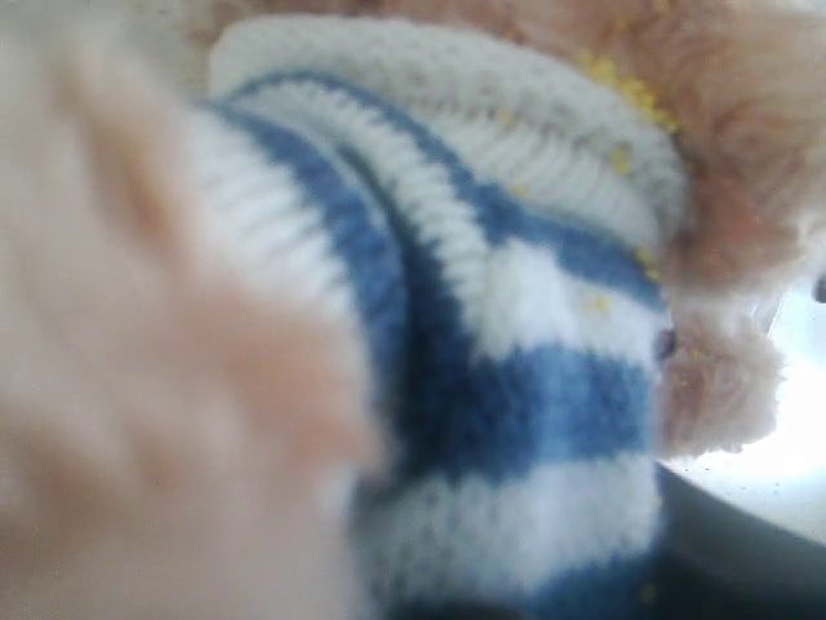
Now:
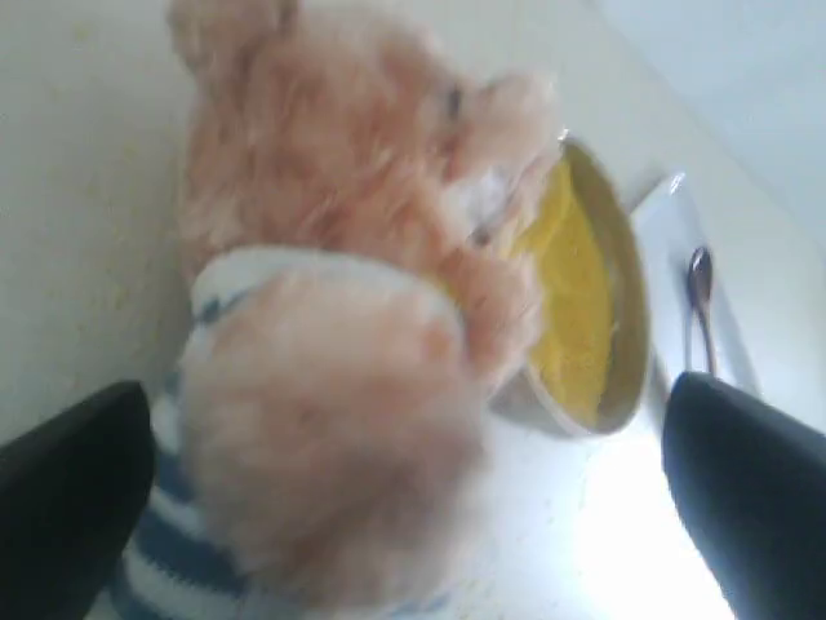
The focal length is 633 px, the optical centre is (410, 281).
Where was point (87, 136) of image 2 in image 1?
out of view
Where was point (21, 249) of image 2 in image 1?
out of view
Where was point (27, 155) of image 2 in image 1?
out of view
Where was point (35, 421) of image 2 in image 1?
out of view
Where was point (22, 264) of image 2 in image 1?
out of view
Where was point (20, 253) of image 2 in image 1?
out of view
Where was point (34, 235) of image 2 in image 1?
out of view
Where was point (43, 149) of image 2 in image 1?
out of view
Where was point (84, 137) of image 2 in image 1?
out of view
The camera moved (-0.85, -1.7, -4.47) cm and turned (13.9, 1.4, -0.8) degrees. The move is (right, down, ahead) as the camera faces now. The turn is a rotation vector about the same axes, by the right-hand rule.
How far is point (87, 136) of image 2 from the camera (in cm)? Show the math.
In image 1: out of view, so can't triangulate
Depth by eye ≈ 21.7 cm
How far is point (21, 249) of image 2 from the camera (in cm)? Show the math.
In image 1: out of view, so can't triangulate
Depth by eye ≈ 19.5 cm
